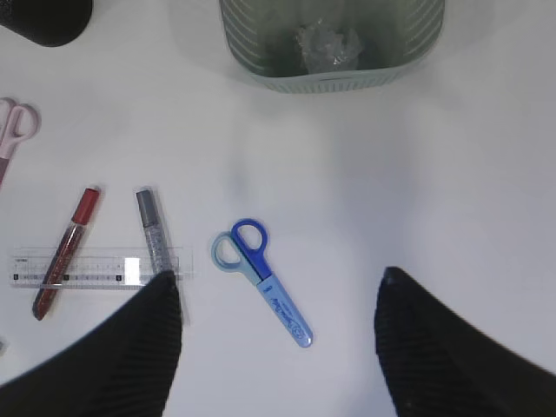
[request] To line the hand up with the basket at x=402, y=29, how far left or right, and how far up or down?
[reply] Right: 0.113 m, up: 0.048 m
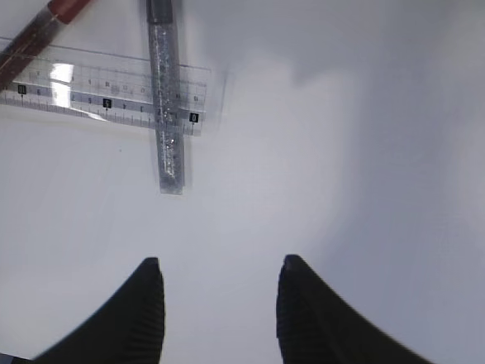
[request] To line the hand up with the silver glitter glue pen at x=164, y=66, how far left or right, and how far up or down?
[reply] Left: 0.027 m, up: 0.039 m
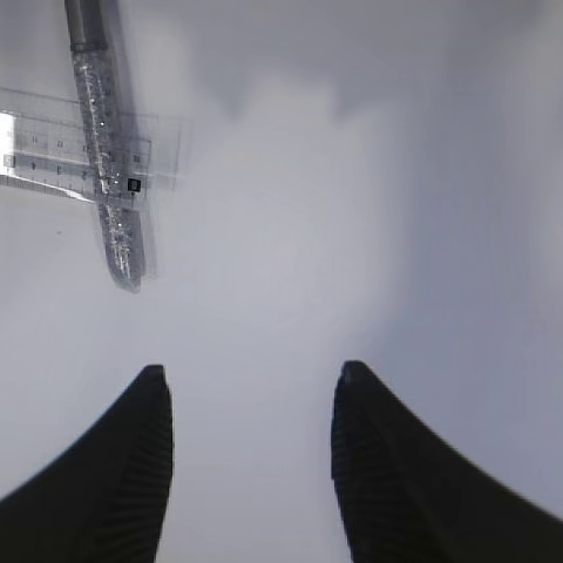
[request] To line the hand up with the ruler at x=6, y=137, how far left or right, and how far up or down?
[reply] Left: 0.096 m, up: 0.021 m
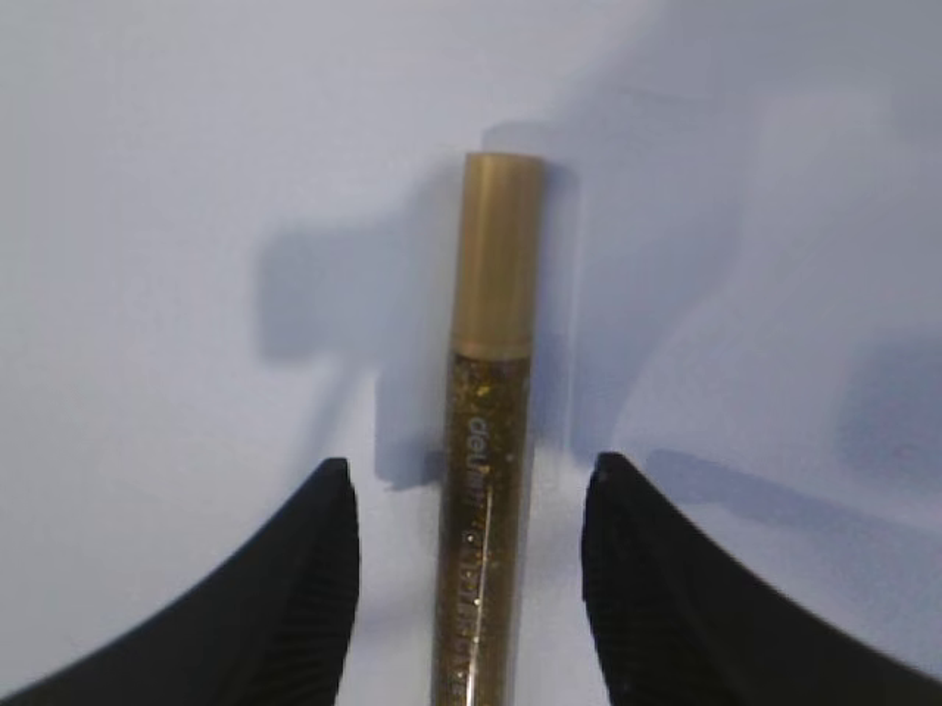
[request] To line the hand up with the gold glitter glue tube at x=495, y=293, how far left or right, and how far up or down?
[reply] Right: 0.005 m, up: 0.031 m
